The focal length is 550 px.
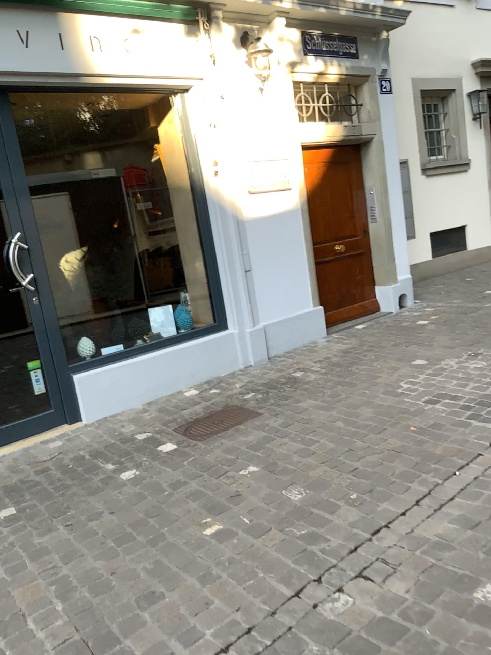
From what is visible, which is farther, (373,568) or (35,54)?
(35,54)

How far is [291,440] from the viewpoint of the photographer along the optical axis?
3102 millimetres

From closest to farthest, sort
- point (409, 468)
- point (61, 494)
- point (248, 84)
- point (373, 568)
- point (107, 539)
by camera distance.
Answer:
point (373, 568) → point (107, 539) → point (409, 468) → point (61, 494) → point (248, 84)

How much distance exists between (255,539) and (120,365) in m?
2.21

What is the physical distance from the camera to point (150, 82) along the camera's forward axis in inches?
162

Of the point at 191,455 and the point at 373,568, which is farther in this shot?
the point at 191,455

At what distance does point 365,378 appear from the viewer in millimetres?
3855

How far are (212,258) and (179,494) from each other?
2457 millimetres

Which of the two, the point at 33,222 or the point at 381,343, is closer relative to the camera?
the point at 33,222

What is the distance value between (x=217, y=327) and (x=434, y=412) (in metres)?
2.14

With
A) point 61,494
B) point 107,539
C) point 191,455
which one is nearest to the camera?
point 107,539

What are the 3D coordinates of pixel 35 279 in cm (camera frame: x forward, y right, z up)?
(379, -145, 29)

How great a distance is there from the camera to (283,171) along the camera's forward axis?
4906mm

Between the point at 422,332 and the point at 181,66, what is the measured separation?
2923 mm

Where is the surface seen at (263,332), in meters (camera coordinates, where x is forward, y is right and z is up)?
(4.79, 0.17, -0.11)

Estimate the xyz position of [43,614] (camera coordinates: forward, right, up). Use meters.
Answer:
(1.97, -0.72, -1.06)

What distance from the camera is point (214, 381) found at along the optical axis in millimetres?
4461

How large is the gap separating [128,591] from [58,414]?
2.22 meters

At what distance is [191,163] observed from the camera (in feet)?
15.7

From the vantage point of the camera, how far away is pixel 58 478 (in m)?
3.05

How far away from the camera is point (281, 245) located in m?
4.94

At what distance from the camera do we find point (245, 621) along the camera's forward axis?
5.89 ft

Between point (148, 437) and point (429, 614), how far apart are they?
2138 mm
